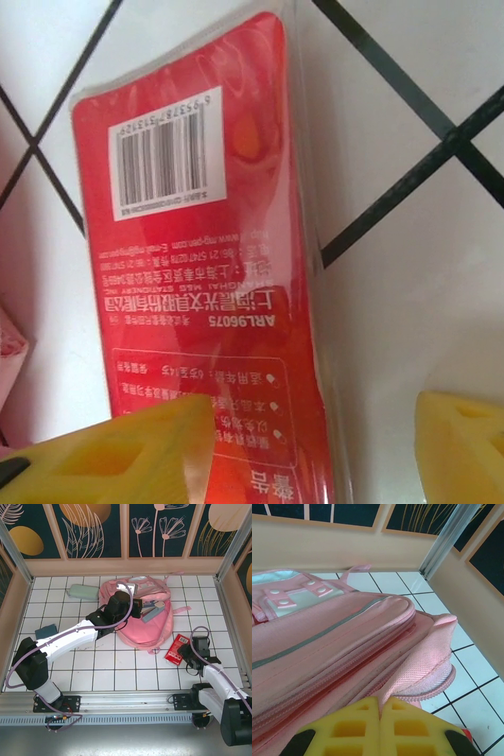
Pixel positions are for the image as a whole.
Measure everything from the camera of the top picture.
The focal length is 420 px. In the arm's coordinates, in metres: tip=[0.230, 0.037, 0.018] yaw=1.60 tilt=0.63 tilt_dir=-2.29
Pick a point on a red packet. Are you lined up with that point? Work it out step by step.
Red packet: pixel (210, 265)
Spot straight below the gripper: (314, 413)
Gap right in the image: about -0.026 m
Gap up in the image: about 0.033 m
Image right, in the arm's axes = (cos(yaw), sin(yaw)) = (cos(1.60), sin(1.60)) = (-0.029, 1.000)
Image up, in the arm's axes = (-sin(yaw), cos(yaw)) = (-1.000, -0.029)
Move = gap right * image right + gap up * image up = -0.026 * (-0.029, 1.000) + 0.033 * (-1.000, -0.029) = (-0.032, -0.027) m
New position = tip + move = (0.230, 0.037) + (-0.032, -0.027) = (0.198, 0.010) m
Distance to move = sqrt((-0.032)^2 + (-0.027)^2) = 0.042 m
Lined up (within 0.02 m)? 0.042 >= 0.02, so no
